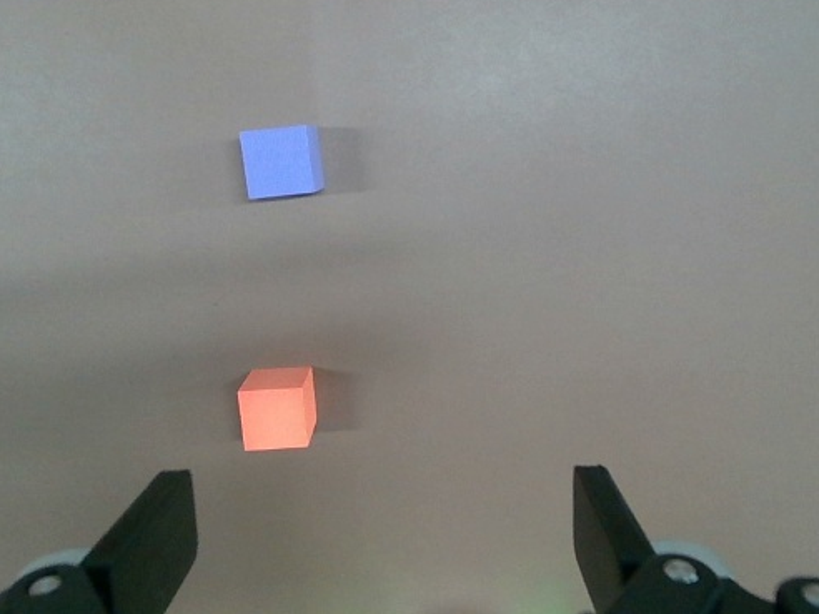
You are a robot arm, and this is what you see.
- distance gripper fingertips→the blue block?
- About 44.1 cm
